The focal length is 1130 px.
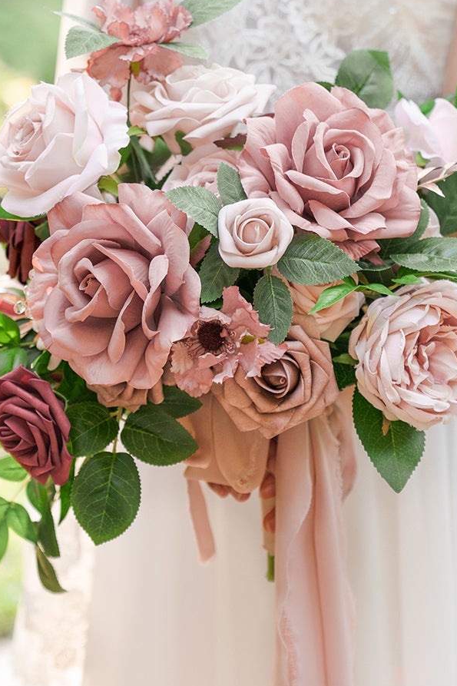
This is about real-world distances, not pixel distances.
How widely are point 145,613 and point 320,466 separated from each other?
0.42m

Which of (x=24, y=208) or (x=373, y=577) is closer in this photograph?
(x=24, y=208)

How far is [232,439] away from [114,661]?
493 mm

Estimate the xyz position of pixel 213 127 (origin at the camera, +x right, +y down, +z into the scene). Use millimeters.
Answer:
(-14, -196, 1026)

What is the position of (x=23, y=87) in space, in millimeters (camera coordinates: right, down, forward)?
(-650, -812, 3615)

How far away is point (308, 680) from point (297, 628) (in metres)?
0.05

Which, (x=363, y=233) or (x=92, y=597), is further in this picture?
(x=92, y=597)

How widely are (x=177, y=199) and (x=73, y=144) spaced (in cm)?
11

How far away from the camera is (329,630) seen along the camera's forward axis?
1.13 m

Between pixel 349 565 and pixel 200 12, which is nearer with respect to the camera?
pixel 200 12

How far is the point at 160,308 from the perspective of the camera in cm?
96

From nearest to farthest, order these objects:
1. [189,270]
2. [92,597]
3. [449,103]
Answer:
[189,270], [449,103], [92,597]

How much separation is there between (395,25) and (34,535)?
74cm

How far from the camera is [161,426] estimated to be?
1.02 metres

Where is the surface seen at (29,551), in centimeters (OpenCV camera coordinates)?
(-25, 26, 145)

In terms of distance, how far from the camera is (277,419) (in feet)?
3.26

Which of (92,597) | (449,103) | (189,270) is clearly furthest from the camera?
(92,597)

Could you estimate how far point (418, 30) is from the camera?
138 cm

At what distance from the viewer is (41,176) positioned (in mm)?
993

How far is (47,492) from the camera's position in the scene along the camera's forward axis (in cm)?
114

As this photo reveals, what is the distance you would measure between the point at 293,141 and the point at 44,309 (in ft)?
0.85

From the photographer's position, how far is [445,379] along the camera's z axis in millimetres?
964

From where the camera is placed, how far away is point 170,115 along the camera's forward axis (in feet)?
3.45
